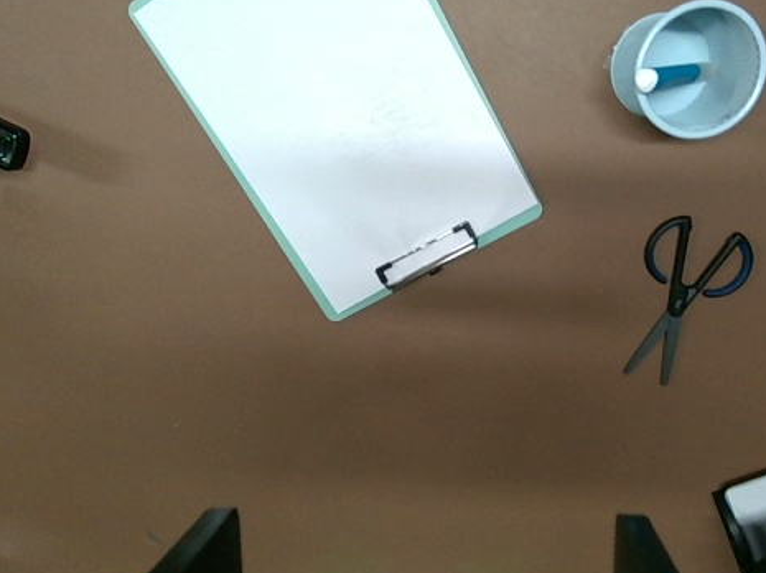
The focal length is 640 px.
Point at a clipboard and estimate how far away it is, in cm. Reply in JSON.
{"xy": [303, 40], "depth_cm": 51.2}
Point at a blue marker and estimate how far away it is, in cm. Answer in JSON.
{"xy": [653, 79], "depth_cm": 41.1}
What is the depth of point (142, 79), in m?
0.525
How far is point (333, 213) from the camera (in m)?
0.559
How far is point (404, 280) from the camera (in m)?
0.574
